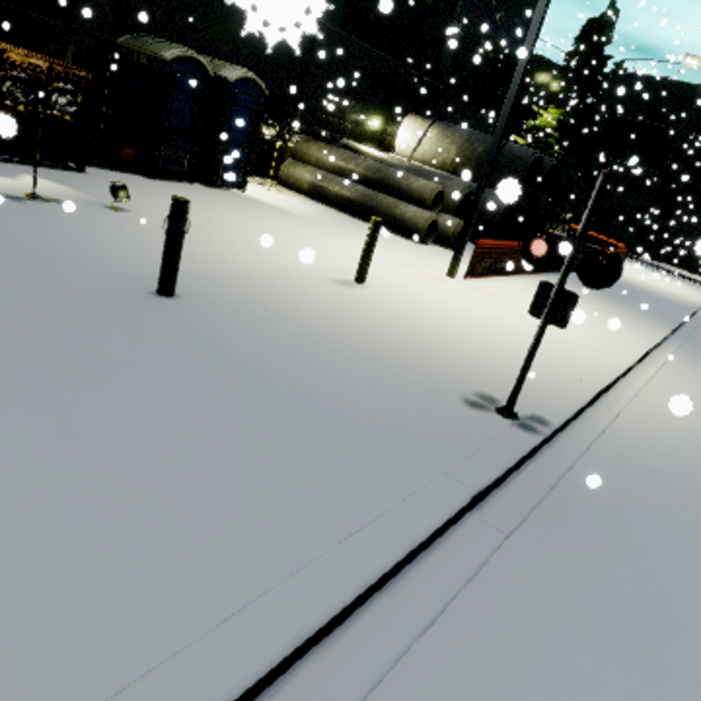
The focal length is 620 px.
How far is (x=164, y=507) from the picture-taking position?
159 inches

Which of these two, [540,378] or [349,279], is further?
[349,279]

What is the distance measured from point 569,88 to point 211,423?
5551 cm

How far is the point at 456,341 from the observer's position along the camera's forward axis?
9.64 m

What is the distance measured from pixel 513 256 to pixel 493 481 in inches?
480

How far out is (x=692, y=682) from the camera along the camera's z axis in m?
4.06

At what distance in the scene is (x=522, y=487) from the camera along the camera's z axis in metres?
6.04

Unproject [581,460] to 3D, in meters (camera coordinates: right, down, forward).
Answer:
(2.84, 1.35, 7.28)

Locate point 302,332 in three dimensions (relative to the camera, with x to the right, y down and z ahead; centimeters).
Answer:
(-56, -20, 804)

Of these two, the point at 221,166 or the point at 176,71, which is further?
the point at 221,166

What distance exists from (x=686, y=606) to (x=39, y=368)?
18.9 ft

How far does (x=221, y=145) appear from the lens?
16918mm

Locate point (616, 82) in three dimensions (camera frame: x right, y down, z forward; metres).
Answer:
(21.49, -21.22, 50.13)

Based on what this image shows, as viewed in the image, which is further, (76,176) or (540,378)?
(76,176)

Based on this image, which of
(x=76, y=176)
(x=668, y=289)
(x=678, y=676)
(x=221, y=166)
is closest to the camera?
(x=678, y=676)

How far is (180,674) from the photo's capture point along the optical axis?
286 centimetres

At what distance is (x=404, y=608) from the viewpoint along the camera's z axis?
3966mm

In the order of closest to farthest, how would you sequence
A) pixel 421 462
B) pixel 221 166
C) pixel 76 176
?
pixel 421 462
pixel 76 176
pixel 221 166

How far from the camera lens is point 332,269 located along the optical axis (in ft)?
38.7

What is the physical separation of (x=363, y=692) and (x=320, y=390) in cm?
351

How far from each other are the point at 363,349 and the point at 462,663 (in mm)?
4775

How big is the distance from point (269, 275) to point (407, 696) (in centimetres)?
761

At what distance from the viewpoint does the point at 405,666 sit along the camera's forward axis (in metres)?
3.60
